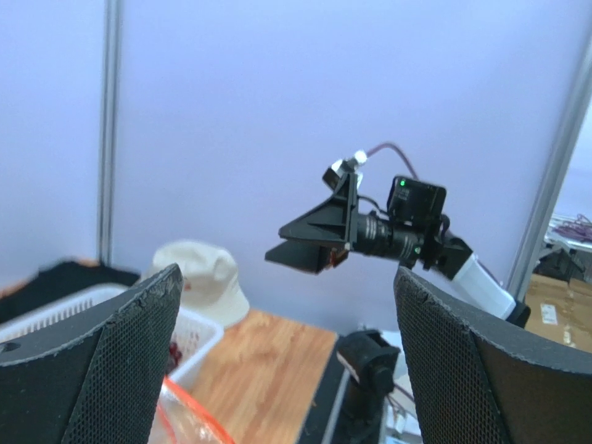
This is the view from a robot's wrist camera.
| nearer the camera, pixel [559, 286] or pixel [30, 224] | pixel [30, 224] |
| nearer item, pixel [496, 181] vs pixel [129, 324] | pixel [129, 324] |
| less depth (pixel [271, 270] vs pixel [328, 253]) | pixel [328, 253] |
| pixel [584, 299] camera range | 273cm |
| real distance pixel [496, 181] to pixel [271, 270] | 53cm |
| estimated 3D distance, pixel [328, 253] to pixel [584, 299] | 295cm |
